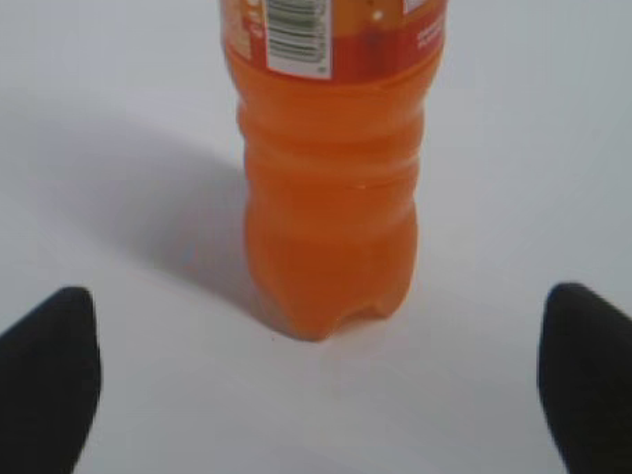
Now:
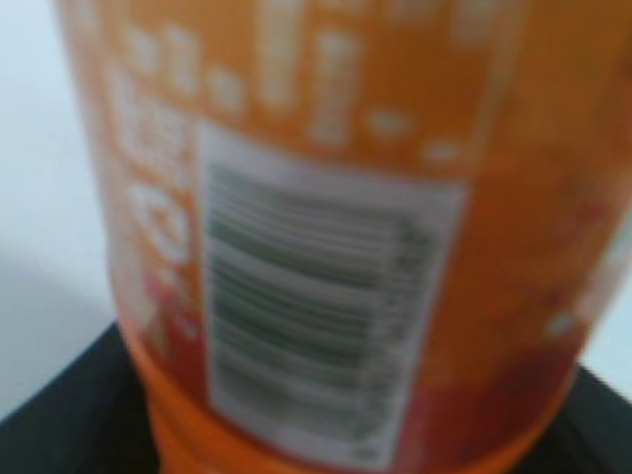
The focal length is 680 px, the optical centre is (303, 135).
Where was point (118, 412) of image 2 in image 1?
on the gripper
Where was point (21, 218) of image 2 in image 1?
[146, 102]
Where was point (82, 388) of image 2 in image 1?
on the gripper
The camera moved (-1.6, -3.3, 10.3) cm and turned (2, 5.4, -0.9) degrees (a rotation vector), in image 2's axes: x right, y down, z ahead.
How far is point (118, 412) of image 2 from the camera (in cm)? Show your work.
In image 1: it moves with the camera, so can't triangulate
Depth by eye ≈ 8.3 cm
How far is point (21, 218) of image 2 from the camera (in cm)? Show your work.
In image 1: (146, 102)
Lens distortion: small
With the camera's turn undone = (146, 102) rotated by (-2, -5.4, 0.9) degrees = (77, 122)
Disparity in y = 122 - 218 = -96 px
Pixels from centre = 122 - 135 = -13 px
Depth = (focal length * move down - pixels from centre * move ahead) / disparity = (680 * (-3.3) - (-13) * 10.3) / (-96) = (-2244 - (-133.9)) / (-96) = -2110.1 / (-96) = 22.0 cm
